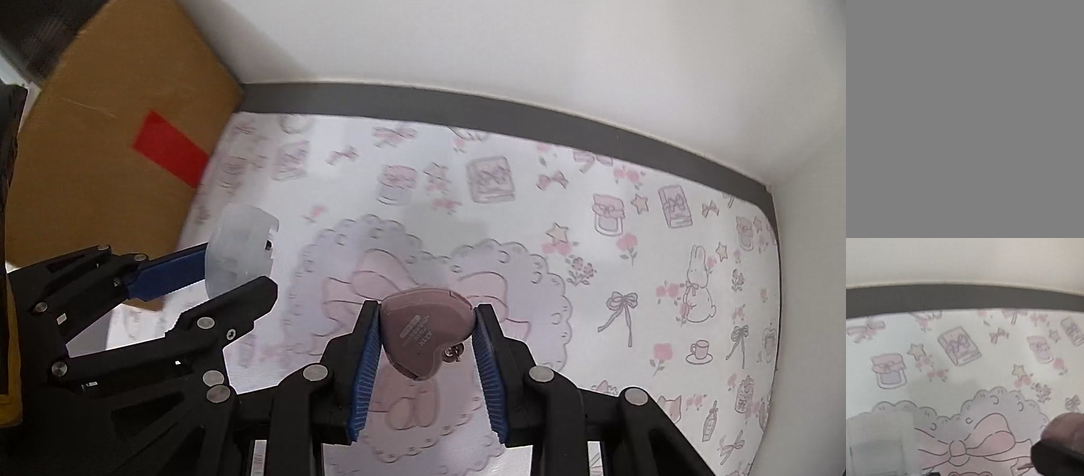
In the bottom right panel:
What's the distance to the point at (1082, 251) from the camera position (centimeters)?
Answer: 32 centimeters
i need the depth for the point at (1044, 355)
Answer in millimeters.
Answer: 308 millimeters
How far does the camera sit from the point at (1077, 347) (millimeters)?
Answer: 335 millimeters
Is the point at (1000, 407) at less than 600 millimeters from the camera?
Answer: Yes
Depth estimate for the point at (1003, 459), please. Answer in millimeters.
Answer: 235 millimeters
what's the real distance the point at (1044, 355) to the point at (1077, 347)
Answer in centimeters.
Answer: 6 centimeters
